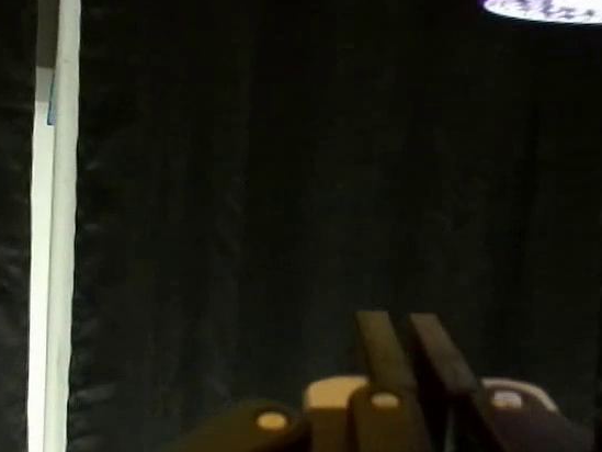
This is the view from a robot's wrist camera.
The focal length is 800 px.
**Question:** Please tell me the depth of the point at 124,283 as seen from the camera. Tell me briefly.
**Answer:** I'd say 36.7in.

**Question:** Distance of the point at 154,314 from camera < 16in?
**Answer:** Nope.

**Question:** Depth reading at the point at 281,81? Tell me briefly.
**Answer:** Close to 32.5in.

**Question:** Determine whether the point at 116,60 is positioned at a distance of less than 20in from the camera.
**Answer:** Nope.

**Question:** Next, the distance between the point at 154,314 and the point at 231,270. Tell me briefly.
**Answer:** About 4.7in.

**Question:** How far away does the point at 231,270 sit from the point where this was shot? Tell me briefly.
**Answer:** 34.7in.

**Question:** Does the point at 344,193 or the point at 43,439 sit farther from the camera? Tell me briefly.
**Answer:** It would be the point at 43,439.

